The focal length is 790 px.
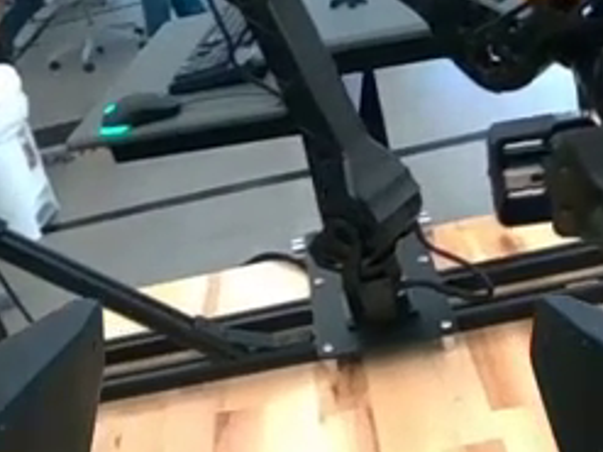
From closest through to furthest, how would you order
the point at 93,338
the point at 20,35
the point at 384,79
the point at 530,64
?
the point at 93,338 < the point at 530,64 < the point at 384,79 < the point at 20,35

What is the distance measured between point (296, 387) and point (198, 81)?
666 mm

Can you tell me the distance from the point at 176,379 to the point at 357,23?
23.45 inches

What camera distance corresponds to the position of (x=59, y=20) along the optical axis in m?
5.437

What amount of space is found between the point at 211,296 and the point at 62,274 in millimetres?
228

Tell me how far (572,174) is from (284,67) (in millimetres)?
314

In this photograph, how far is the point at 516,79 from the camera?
1.577 feet

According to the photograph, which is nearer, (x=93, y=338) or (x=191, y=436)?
(x=93, y=338)

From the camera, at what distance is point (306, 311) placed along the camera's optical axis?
78.6cm

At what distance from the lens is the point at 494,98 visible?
3264 mm

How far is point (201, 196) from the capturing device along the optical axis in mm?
3010

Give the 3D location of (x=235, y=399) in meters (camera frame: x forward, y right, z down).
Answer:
(0.724, -0.062, 0.158)

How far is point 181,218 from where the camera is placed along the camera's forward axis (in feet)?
9.537

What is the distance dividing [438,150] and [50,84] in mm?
2551

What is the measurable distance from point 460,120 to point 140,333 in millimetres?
2544

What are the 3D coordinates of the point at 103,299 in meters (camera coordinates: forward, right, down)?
(0.692, -0.177, 0.065)

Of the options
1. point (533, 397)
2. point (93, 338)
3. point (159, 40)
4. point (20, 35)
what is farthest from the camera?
point (20, 35)

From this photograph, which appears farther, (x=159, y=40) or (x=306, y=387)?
(x=159, y=40)

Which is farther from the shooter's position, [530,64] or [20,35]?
[20,35]

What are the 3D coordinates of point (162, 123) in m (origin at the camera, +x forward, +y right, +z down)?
(1.188, -0.215, -0.158)

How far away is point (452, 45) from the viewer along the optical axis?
1.661ft

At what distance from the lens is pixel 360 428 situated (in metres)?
0.662

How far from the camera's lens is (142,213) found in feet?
9.816
